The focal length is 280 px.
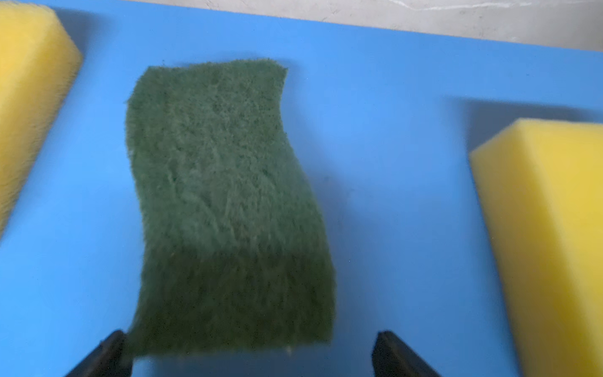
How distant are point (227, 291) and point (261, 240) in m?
0.02

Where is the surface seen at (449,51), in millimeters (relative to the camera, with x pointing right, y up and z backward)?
(84, 75, -183)

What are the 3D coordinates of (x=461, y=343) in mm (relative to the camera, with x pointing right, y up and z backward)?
(61, -57, -125)

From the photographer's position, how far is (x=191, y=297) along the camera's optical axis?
0.09m

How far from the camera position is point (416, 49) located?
0.588ft

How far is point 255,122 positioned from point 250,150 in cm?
1.2

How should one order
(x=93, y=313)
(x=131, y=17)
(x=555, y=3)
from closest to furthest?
(x=93, y=313) → (x=131, y=17) → (x=555, y=3)

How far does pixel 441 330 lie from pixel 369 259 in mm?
36

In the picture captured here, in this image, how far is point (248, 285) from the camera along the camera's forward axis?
0.10m

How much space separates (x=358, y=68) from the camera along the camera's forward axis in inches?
6.57

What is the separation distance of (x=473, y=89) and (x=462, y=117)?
21 mm

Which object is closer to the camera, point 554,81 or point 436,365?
point 436,365

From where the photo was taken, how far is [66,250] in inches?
4.15

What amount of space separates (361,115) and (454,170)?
0.05m

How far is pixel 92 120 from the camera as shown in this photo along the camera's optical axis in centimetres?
12.6

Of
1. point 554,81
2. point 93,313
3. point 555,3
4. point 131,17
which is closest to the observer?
point 93,313

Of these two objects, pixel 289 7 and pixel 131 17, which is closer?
pixel 131 17

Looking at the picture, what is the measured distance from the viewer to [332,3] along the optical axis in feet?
1.06

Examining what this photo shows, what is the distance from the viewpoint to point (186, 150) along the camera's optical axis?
0.350 ft

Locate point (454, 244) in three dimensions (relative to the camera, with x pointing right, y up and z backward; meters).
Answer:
(0.066, -0.023, -0.140)

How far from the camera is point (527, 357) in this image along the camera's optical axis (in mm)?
122

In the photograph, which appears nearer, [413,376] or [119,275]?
[413,376]

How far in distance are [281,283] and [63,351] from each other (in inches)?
3.40
